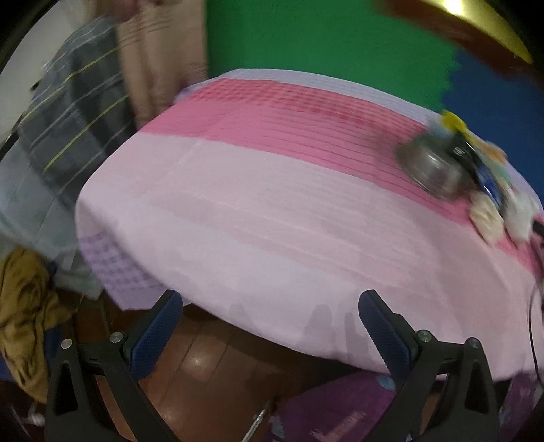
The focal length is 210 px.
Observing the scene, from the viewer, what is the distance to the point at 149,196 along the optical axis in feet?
0.709

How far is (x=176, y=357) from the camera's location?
1.910 feet

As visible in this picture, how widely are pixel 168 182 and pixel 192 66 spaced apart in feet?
1.758

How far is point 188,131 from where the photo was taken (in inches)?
11.56

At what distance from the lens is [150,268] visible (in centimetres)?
17.2

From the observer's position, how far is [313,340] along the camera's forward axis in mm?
136

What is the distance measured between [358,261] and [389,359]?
0.111m

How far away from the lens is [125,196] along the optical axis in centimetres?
21.9

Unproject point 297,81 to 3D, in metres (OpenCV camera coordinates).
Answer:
(0.066, -0.371, 0.427)

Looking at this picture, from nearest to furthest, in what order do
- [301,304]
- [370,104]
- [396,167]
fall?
[301,304], [396,167], [370,104]

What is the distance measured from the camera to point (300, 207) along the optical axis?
0.662 ft

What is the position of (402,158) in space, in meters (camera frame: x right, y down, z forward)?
(0.193, -0.105, 0.251)

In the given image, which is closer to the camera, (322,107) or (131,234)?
(131,234)

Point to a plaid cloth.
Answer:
(68, 119)

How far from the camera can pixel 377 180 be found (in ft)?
0.738

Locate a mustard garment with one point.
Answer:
[24,312]

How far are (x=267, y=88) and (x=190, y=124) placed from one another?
0.205 m

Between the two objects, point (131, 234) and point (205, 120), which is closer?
point (131, 234)

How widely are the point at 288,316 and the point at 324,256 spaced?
5.9cm

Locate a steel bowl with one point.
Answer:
(432, 166)
